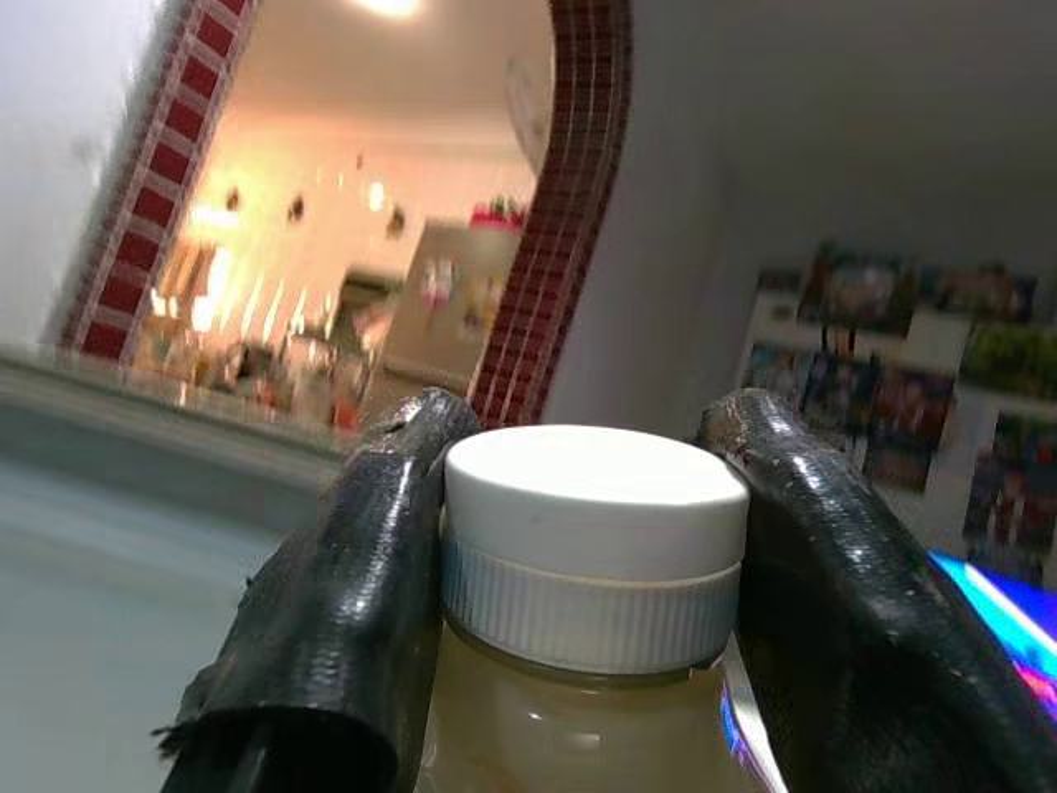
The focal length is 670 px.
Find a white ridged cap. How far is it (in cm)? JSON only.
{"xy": [597, 541], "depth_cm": 6.4}
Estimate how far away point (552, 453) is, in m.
0.080
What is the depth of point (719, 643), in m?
0.072
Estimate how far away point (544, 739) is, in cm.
6.6
